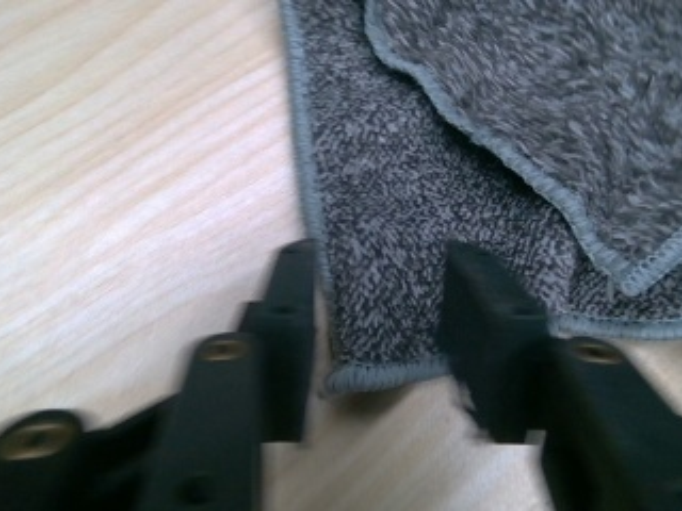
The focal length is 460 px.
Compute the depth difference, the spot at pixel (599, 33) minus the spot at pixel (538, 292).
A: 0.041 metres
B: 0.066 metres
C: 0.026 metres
A: 0.041 metres
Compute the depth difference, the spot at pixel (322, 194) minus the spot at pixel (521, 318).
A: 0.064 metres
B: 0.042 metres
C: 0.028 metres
B: 0.042 metres
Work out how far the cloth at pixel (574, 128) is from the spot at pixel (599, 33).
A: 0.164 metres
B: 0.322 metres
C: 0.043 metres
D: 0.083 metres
C: 0.043 metres
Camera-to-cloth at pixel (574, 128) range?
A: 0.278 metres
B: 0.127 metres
B: 0.127 metres
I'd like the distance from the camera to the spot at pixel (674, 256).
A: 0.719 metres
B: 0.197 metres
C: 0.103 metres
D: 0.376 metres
C: 0.103 metres
